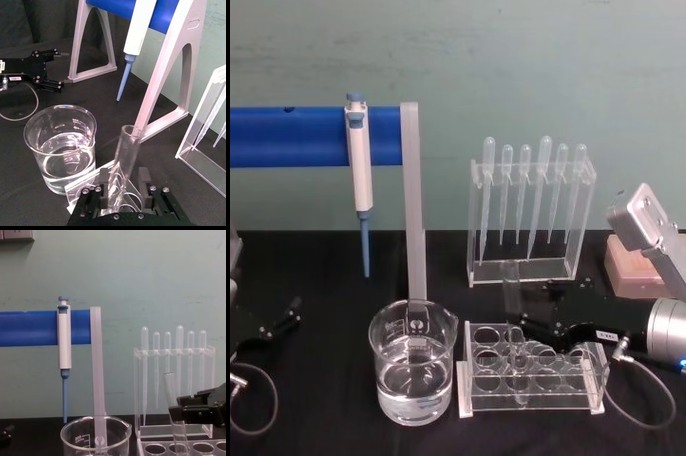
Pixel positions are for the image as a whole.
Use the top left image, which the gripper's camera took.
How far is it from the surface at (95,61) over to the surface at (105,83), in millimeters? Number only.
153
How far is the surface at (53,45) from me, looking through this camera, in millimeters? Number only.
755
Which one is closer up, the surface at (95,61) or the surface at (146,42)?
surface at (95,61)
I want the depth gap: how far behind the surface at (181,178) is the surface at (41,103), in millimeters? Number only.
139
